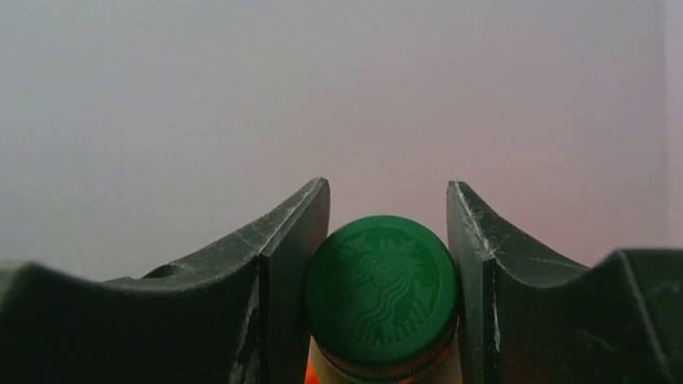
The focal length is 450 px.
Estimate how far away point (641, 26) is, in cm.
56.7
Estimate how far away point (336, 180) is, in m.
0.591
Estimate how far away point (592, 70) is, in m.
0.577
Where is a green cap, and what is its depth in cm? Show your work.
Position in the image: (381, 273)
Endpoints: (304, 298), (457, 298)
Span in the image = 457 − 304 = 153 px
True span ≈ 3.6 cm
Depth = focal length × true span / span in the image = 450 × 3.6 / 153 = 10.6 cm
